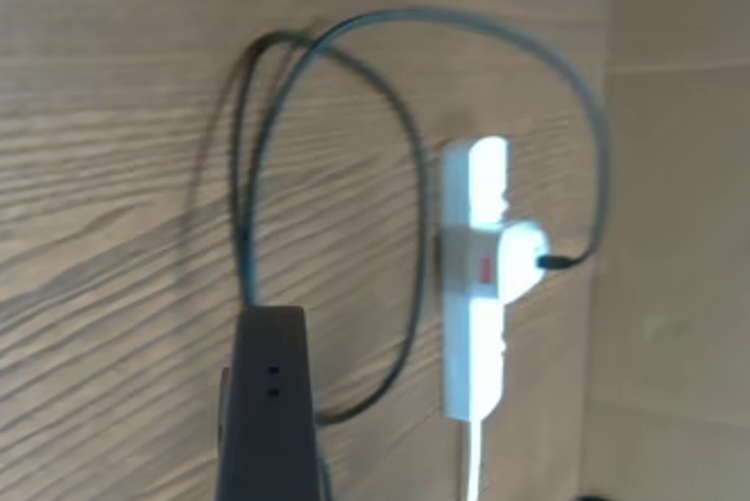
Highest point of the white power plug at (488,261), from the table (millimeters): 56
